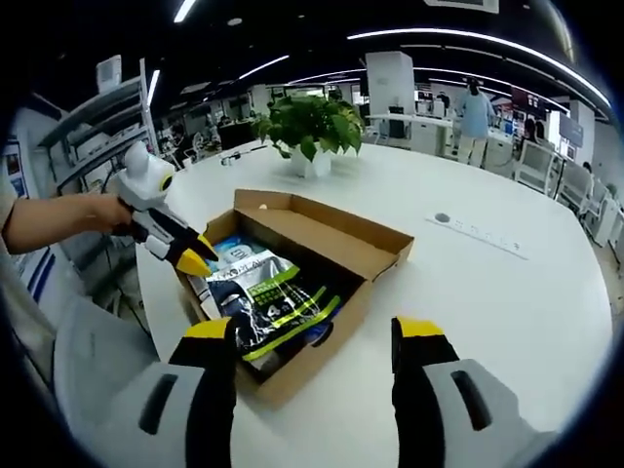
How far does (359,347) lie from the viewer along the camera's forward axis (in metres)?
0.223

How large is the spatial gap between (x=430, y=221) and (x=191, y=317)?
51.7 centimetres

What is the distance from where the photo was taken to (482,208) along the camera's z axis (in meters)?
0.433

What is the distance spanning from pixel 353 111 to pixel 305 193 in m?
0.322

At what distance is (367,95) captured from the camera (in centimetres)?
478.1

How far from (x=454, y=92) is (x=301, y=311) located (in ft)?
23.186

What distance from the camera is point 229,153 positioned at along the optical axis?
54.00 inches

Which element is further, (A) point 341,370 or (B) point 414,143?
(B) point 414,143

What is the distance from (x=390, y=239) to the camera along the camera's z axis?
1.093 ft

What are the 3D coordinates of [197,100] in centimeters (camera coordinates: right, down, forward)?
(-351.3, -394.3, 459.8)

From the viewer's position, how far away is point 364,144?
3.447ft

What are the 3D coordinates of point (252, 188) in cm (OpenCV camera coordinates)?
(-21.7, -14.9, 69.8)

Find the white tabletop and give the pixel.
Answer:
[507,283]

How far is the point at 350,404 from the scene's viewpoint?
16.4 centimetres

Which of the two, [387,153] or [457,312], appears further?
[387,153]

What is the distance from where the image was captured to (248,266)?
28.5 centimetres

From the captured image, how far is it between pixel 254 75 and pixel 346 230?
693.5 cm

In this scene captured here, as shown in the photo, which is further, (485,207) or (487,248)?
(485,207)
